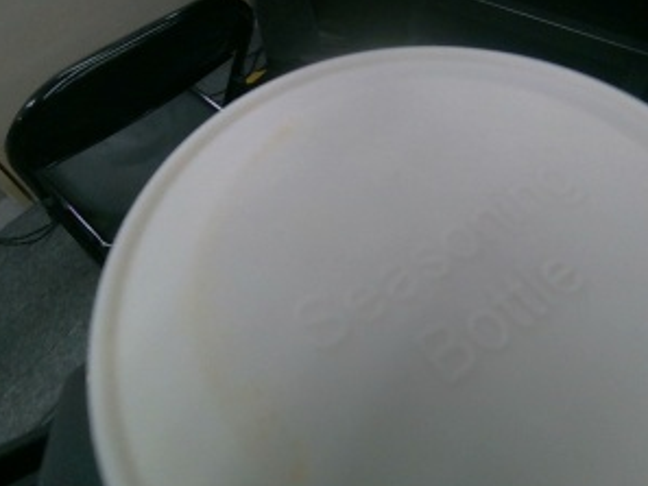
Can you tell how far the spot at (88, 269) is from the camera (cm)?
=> 143.2 centimeters or so.
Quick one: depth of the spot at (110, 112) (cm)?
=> I'd estimate 85.0 centimeters.
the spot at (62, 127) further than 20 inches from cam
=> yes
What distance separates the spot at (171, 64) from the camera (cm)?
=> Looks like 87.2 centimeters.
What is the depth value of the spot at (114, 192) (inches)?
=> It's roughly 39.6 inches from the lens.
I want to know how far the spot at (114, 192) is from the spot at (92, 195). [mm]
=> 43 millimeters or so.
